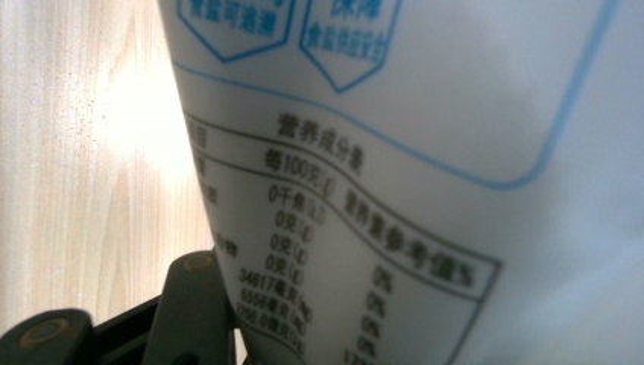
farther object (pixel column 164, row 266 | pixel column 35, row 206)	pixel column 164, row 266
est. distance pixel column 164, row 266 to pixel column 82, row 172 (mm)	103
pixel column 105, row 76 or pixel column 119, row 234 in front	pixel column 105, row 76
